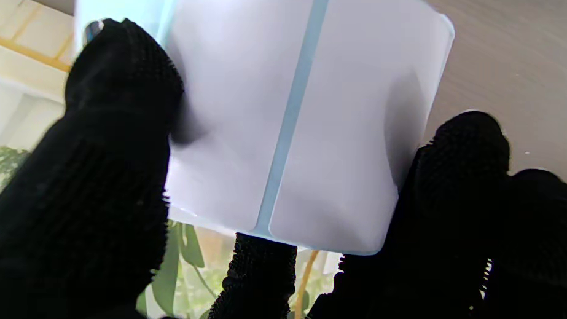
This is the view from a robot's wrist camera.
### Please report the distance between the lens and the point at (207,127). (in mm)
approx. 89 millimeters

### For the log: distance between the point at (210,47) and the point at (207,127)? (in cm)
approx. 2.0 centimeters

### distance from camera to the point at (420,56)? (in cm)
approx. 9.0 centimeters

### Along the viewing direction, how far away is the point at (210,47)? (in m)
approx. 0.086 meters

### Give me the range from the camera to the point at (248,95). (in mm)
approx. 85 millimeters

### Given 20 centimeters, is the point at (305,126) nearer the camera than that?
yes

